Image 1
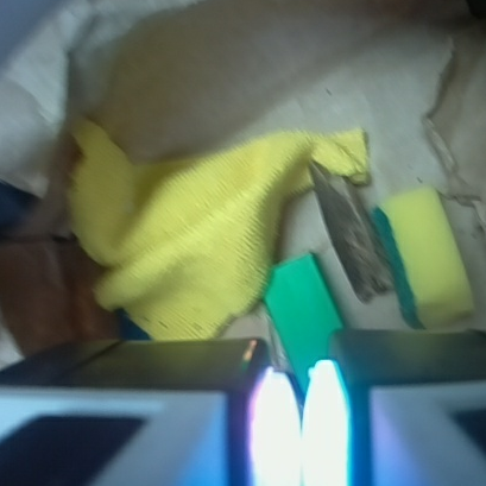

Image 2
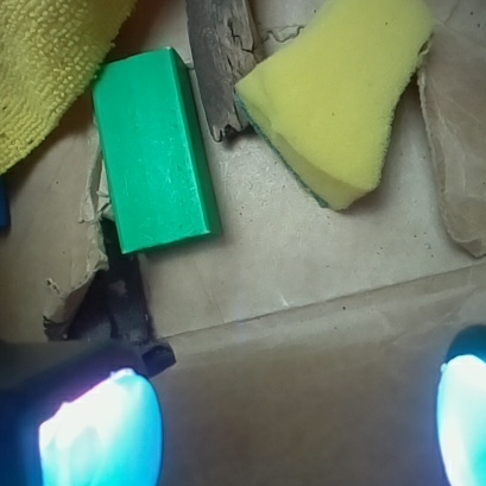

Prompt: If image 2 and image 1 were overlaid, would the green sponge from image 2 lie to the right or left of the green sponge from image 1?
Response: Left

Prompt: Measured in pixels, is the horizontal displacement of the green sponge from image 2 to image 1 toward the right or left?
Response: Right

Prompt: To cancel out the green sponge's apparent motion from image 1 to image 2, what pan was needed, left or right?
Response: Left

